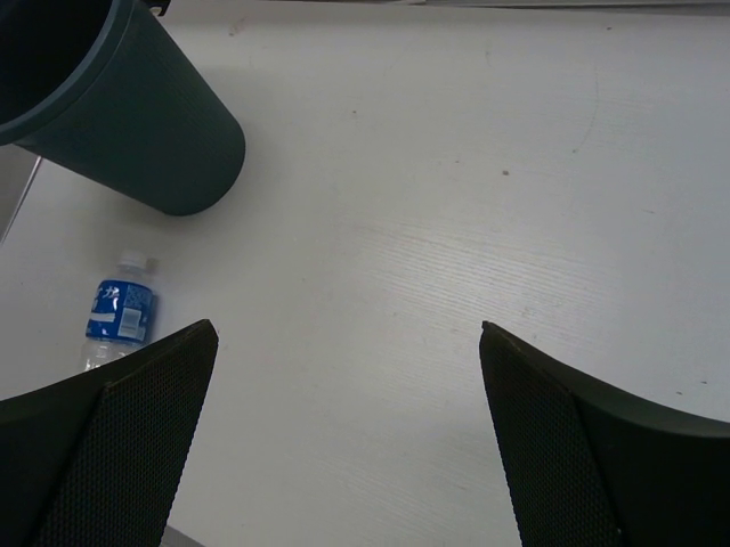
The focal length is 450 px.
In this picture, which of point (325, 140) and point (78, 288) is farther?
point (78, 288)

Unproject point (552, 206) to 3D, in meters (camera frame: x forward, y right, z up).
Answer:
(0.463, 0.195, 0.077)

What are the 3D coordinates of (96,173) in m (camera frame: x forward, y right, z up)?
(0.459, -0.279, 0.111)

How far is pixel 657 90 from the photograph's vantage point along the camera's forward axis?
463 millimetres

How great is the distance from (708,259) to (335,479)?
16.35 inches

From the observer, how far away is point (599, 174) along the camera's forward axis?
0.457 metres

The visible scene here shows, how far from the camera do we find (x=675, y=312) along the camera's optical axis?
1.330ft

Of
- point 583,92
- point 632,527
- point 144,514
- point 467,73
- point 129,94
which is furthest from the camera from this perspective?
point 467,73

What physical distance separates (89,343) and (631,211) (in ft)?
2.141

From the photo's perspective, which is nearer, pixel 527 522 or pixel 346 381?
pixel 527 522

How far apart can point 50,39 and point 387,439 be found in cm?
56.8

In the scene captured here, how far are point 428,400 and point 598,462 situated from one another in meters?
0.386

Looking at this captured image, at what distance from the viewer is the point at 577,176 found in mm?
463

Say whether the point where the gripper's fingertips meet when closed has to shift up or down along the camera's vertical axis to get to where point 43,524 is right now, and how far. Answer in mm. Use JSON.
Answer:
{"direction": "down", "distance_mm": 24}

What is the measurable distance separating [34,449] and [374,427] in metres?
0.409

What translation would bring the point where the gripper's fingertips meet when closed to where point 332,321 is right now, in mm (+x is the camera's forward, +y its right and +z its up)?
(349, -30, -30)

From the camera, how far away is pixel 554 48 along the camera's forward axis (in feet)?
1.668

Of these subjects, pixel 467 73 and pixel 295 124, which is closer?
pixel 467 73

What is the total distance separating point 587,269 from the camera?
1.433 feet

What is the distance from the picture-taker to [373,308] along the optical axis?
1.604 ft

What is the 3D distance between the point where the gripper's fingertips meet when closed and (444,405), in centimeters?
32.3

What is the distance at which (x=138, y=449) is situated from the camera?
101 mm

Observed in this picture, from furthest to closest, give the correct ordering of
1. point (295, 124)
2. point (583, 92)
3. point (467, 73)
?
point (295, 124)
point (467, 73)
point (583, 92)

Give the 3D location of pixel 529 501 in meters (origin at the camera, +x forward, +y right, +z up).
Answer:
(0.104, 0.038, -0.052)

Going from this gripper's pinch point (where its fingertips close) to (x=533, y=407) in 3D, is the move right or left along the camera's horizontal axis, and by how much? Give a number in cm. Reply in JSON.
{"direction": "right", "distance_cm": 4.4}

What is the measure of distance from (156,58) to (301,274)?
25.9cm

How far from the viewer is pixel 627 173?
0.450 metres
